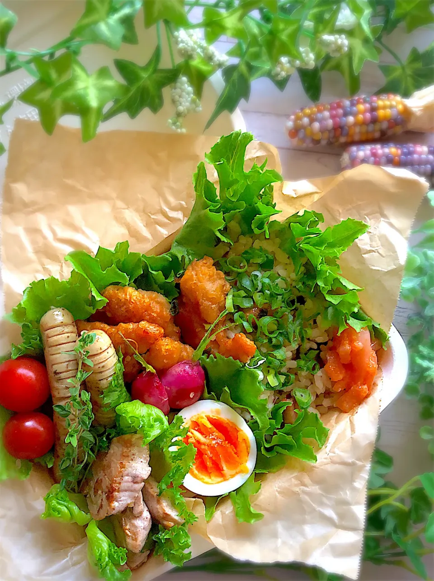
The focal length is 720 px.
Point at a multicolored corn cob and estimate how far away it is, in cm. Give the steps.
Pixel: (348, 121)
Edges: (287, 130), (410, 111)
Apparent span = √((410 − 287)² + (130 − 111)²) = 124 px
Physical span ≈ 8.5 cm
Depth = focal length × physical span ÷ apparent span = 720 × 8.5 ÷ 124 = 49.4 cm
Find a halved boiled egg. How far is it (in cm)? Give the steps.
Pixel: (217, 448)
Edges: (209, 400), (223, 494)
Apparent span = √((223 − 209)² + (494 − 400)²) = 95 px
Physical span ≈ 5.4 cm
Depth = focal length × physical span ÷ apparent span = 720 × 5.4 ÷ 95 = 40.9 cm
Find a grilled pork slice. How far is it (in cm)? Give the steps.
Pixel: (118, 476)
Edges: (96, 520), (139, 435)
Apparent span = √((139 − 96)² + (520 − 435)²) = 95 px
Physical span ≈ 5.1 cm
Depth = focal length × physical span ÷ apparent span = 720 × 5.1 ÷ 95 = 38.7 cm
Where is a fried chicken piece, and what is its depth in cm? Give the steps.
Pixel: (208, 309)
Edges: (189, 265), (242, 362)
Apparent span = √((242 − 189)² + (362 − 265)²) = 111 px
Physical span ≈ 6.4 cm
Depth = focal length × physical span ÷ apparent span = 720 × 6.4 ÷ 111 = 41.5 cm
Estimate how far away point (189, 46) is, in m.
0.412
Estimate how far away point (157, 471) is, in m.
0.399
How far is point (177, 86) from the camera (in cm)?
42.4
